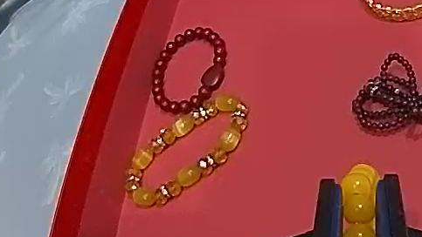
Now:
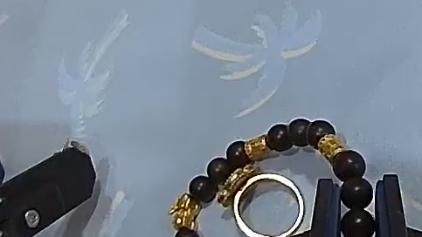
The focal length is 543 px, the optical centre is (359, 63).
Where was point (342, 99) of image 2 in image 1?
out of view
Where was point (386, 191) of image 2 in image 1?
on the gripper
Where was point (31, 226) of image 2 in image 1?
out of view
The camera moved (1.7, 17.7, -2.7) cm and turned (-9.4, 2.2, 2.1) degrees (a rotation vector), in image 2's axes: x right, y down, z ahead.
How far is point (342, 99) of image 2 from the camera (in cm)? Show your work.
In image 1: out of view, so can't triangulate
Estimated depth ≈ 16.6 cm
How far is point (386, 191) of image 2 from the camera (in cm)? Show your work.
In image 1: it moves with the camera, so can't triangulate
Estimated depth ≈ 11.3 cm
